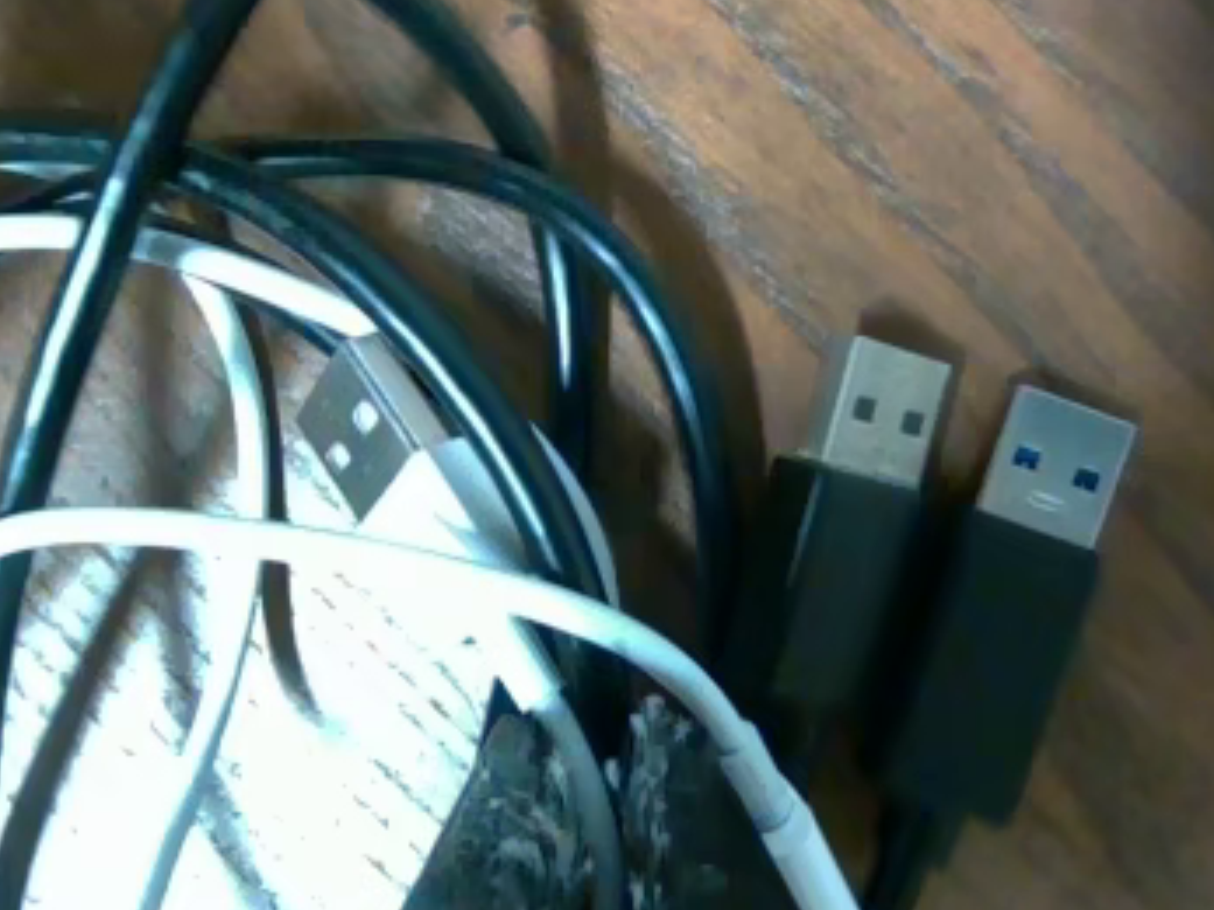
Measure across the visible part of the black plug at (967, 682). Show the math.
Real size ≈ 1.4 cm
Endpoints: (900, 658), (1048, 712)
Size in the image = √((1048 − 900)² + (712 − 658)²) = 158 px
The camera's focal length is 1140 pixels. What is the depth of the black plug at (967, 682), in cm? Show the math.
Depth = focal length × real size ÷ size in the image = 1140 × 1.4 ÷ 158 = 10.1 cm
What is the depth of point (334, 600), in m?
0.118
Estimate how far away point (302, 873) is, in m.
0.119
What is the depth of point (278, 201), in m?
0.101
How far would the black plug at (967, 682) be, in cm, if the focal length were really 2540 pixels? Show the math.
Depth = focal length × real size ÷ size in the image = 2540 × 1.4 ÷ 158 = 22.5 cm
